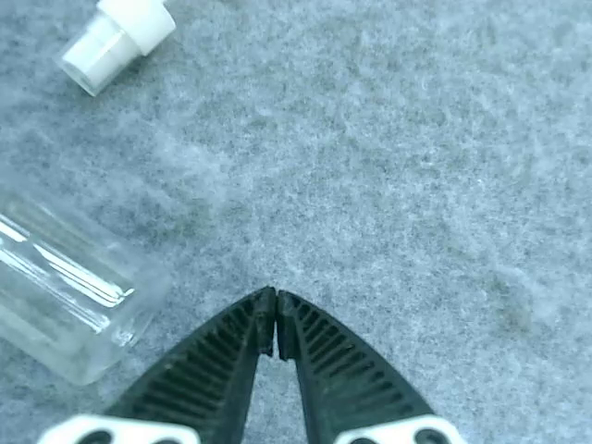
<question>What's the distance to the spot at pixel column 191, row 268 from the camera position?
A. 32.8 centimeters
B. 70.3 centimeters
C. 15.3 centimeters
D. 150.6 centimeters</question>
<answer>C</answer>
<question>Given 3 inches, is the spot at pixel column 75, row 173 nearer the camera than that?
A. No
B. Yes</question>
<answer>A</answer>
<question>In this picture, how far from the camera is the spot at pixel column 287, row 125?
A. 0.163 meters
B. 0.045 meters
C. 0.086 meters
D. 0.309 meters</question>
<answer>A</answer>
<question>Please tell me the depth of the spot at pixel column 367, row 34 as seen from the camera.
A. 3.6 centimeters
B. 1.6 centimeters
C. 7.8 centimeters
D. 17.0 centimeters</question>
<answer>D</answer>
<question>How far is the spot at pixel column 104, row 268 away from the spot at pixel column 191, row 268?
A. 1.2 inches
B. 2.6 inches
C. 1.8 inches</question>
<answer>A</answer>
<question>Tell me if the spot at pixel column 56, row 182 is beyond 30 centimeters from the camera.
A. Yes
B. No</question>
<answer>B</answer>
